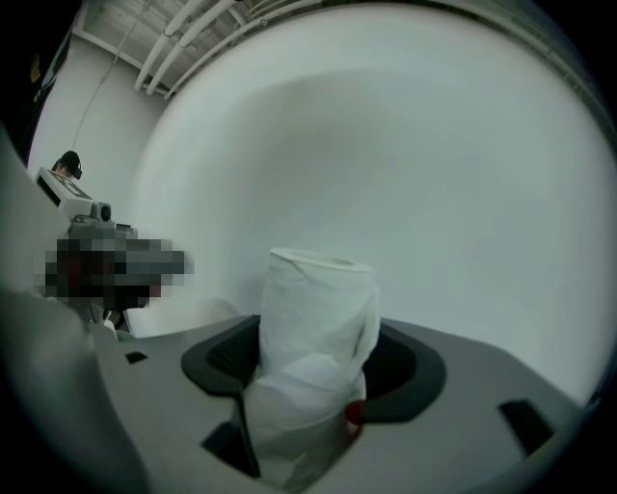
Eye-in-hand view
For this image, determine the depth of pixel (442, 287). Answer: 10.2 centimetres
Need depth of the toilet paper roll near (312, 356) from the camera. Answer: 5.9 centimetres
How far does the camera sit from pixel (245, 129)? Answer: 19.5 centimetres
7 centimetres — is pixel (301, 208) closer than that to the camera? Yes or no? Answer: no
